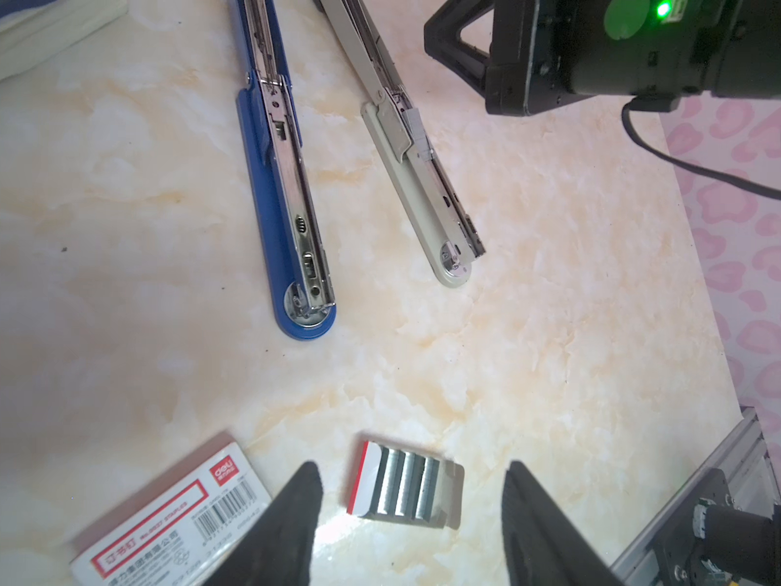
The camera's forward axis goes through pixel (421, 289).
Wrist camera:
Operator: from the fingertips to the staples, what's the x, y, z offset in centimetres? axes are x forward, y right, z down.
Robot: 12.2, -0.2, 6.9
